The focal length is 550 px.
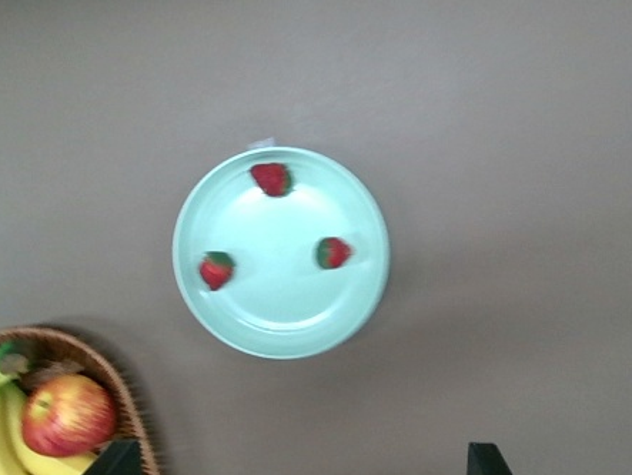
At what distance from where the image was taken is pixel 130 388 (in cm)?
56.4

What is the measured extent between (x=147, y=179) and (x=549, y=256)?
1.297 ft

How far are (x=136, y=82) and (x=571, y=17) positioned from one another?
1.347 ft

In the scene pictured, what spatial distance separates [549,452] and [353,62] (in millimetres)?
431

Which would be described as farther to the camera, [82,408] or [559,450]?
[559,450]

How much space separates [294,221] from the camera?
0.531m

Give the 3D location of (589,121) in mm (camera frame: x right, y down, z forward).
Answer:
(257, -108, 507)

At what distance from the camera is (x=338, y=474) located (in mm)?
558

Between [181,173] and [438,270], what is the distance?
265 millimetres

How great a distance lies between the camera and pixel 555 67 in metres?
0.504

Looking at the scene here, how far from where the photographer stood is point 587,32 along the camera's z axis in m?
0.499

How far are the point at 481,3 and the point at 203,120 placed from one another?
0.922 feet

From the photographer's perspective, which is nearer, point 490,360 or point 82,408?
point 82,408

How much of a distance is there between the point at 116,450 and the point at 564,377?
49.7 cm

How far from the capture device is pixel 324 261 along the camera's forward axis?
0.517 meters

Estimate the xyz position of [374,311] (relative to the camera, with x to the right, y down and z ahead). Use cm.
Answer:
(5.8, 7.3, 53.9)

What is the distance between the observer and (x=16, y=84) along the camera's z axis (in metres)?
0.542

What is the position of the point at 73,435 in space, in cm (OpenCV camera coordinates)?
(-21.6, 17.8, 49.9)

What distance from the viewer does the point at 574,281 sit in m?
0.523

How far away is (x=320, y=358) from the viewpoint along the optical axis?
1.798 feet
